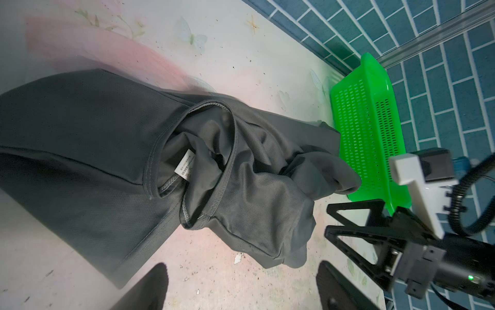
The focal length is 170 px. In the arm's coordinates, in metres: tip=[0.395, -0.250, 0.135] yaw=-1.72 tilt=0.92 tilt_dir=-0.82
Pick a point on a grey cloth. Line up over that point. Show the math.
Grey cloth: at (98, 136)
Where the gripper would land: (168, 239)
Error right in the picture ~ -0.069 m
Error up in the picture ~ 0.086 m
Picture right, in the arm's axes = (cos(yaw), sin(yaw)) = (cos(-1.72), sin(-1.72)) = (-0.149, -0.989)
Picture up, in the arm's axes = (-sin(yaw), cos(yaw)) = (0.989, -0.149)
Move = error right * picture right + error up * picture up = -0.069 * (-0.149, -0.989) + 0.086 * (0.989, -0.149) = (0.095, 0.055) m
Goal = tip + move = (0.395, -0.250) + (0.095, 0.055) = (0.490, -0.195) m
Distance to move = sqrt(0.095**2 + 0.055**2) = 0.110 m
Already lined up (within 0.02 m)? 0.110 >= 0.02, so no
